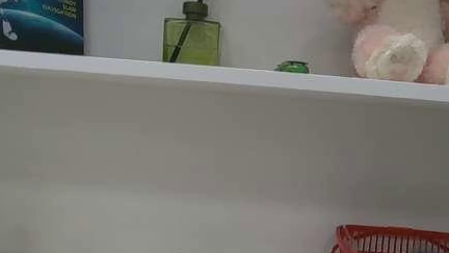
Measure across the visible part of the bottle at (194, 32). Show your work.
Real size ~ 8.8 cm
Opposite edges: (165, 31), (220, 34)
Size in the image = sqrt((220 - 165)**2 + (34 - 31)**2) = 55 px
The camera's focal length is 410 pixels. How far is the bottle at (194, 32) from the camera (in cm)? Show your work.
Depth = focal length * real size / size in the image = 410 * 8.8 / 55 = 65.6 cm
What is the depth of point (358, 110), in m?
0.69
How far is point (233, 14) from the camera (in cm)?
68.1
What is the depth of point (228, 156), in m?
0.71
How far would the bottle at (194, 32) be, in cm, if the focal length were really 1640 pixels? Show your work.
Depth = focal length * real size / size in the image = 1640 * 8.8 / 55 = 262.4 cm
